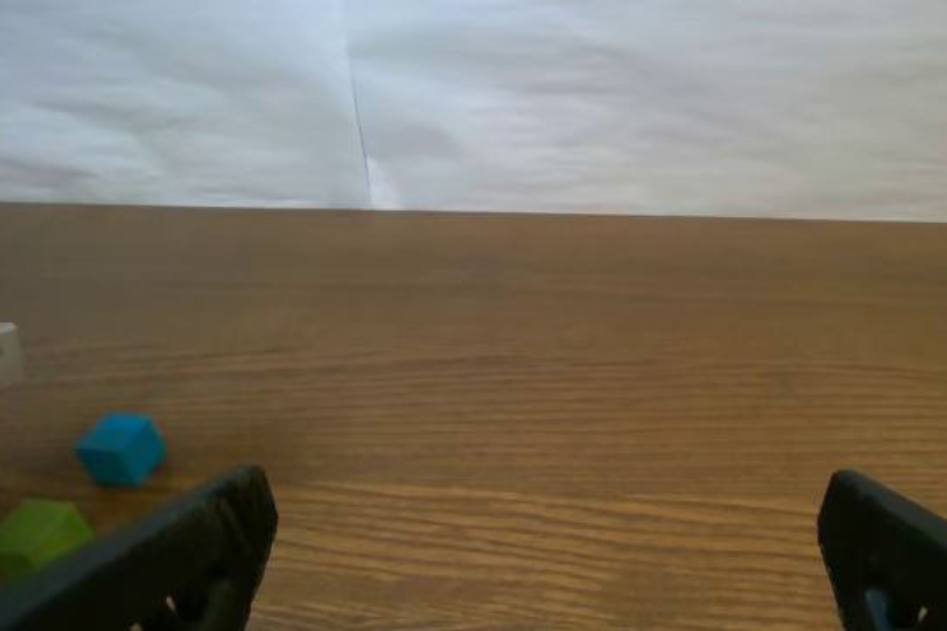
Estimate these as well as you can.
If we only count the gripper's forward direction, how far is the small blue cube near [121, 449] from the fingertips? 0.160 meters
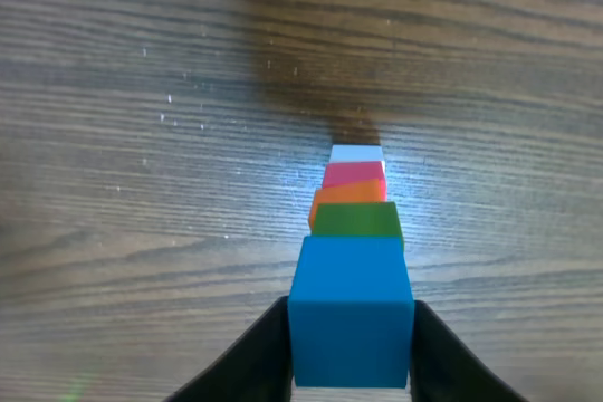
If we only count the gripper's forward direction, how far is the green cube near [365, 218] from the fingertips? 0.016 meters
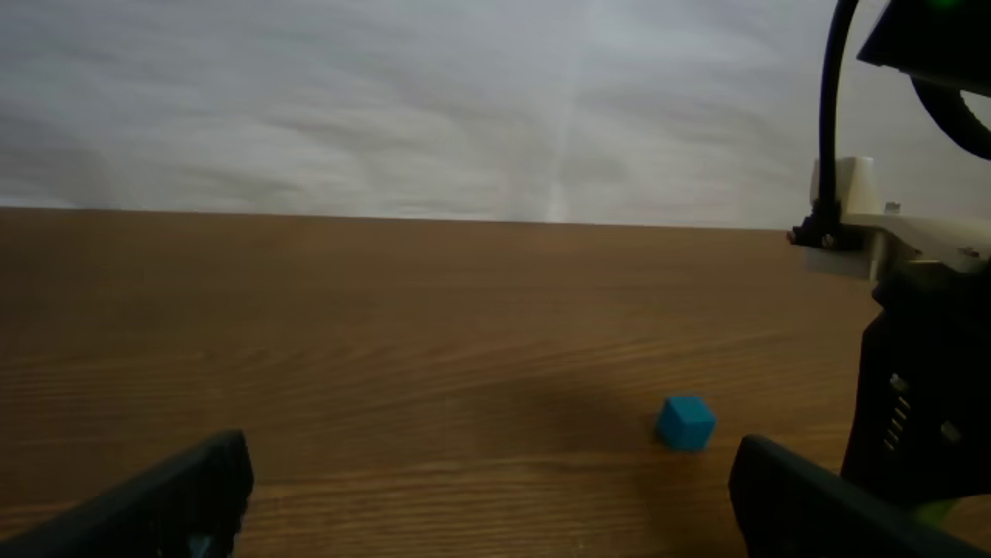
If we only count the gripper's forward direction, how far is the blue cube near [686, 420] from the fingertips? 0.198 meters
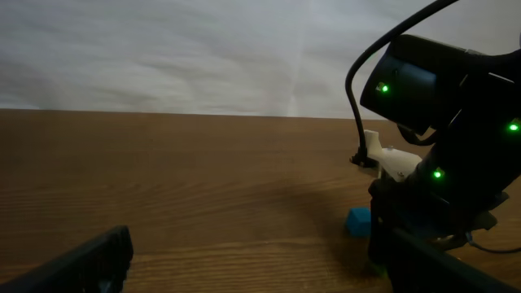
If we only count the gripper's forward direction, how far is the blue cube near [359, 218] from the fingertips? 0.203 meters
